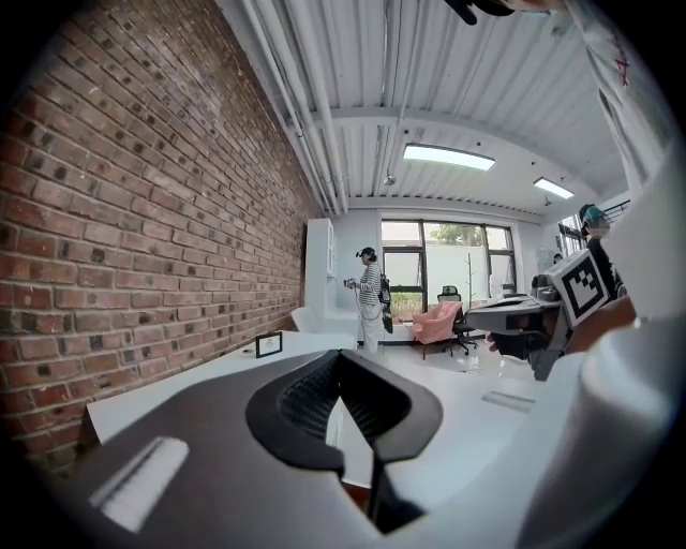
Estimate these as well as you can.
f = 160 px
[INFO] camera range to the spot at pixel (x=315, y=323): 1.7 metres
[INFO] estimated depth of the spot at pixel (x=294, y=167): 1.5 metres
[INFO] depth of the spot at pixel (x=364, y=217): 3.2 metres
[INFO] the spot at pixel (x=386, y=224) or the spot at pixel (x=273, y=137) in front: The spot at pixel (x=273, y=137)
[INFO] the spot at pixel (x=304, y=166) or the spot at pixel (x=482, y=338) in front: The spot at pixel (x=304, y=166)
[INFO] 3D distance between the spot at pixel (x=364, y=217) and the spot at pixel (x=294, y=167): 1.9 metres
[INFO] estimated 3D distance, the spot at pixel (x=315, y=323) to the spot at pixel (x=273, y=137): 1.8 metres
